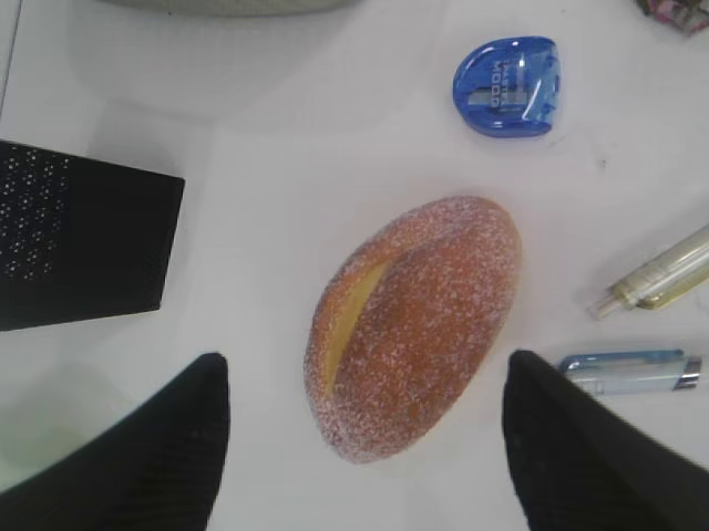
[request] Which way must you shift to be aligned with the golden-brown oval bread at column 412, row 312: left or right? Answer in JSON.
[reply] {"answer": "right"}
